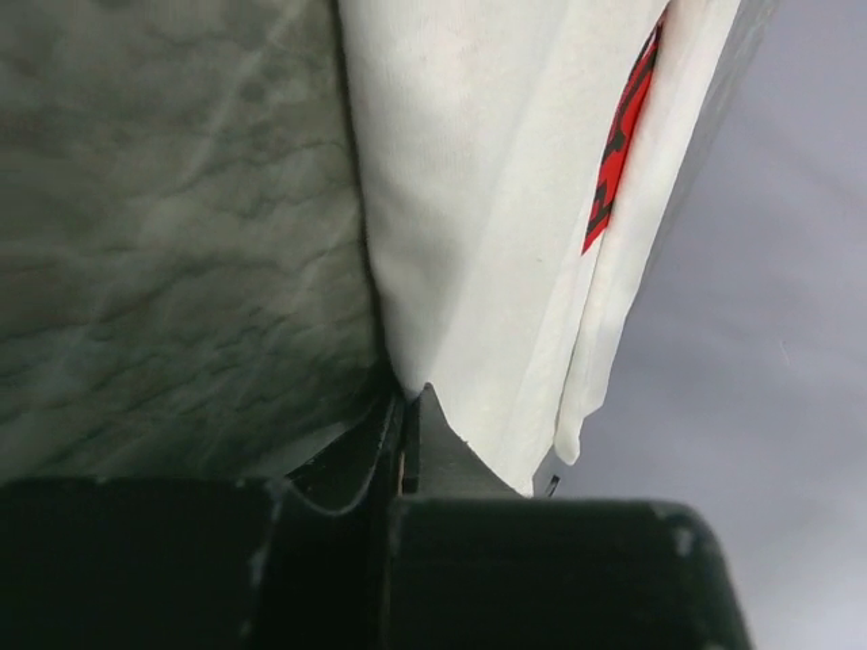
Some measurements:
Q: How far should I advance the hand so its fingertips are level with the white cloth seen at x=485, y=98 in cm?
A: 2.8
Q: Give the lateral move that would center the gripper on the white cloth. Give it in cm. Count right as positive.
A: +1.7
